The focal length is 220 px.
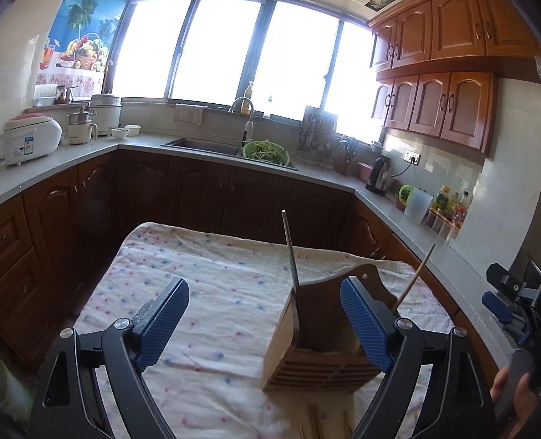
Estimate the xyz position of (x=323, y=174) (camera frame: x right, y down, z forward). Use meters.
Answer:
(0.332, -0.277, 1.322)

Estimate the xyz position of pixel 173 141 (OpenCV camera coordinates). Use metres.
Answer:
(-0.613, -0.494, 1.243)

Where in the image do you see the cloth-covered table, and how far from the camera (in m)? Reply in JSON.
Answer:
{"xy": [209, 292], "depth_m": 0.358}

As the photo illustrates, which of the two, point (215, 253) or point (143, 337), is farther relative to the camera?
point (215, 253)

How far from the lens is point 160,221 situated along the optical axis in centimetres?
122.8

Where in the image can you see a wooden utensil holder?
(320, 346)

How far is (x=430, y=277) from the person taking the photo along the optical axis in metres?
0.564

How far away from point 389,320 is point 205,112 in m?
1.710

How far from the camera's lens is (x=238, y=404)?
0.636 feet

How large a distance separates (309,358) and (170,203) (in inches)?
47.33

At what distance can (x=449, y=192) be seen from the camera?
982mm

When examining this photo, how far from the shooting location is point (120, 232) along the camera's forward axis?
1.233 m

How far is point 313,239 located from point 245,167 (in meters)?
0.600

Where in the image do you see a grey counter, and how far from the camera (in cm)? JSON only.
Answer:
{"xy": [448, 266], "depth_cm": 57.2}

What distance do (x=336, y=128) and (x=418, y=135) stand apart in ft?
2.007

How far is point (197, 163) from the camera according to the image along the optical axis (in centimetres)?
109.8

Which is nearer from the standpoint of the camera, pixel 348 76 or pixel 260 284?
pixel 260 284

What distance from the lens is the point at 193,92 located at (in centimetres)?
155.6

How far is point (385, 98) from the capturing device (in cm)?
132.9

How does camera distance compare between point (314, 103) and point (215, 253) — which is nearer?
point (215, 253)
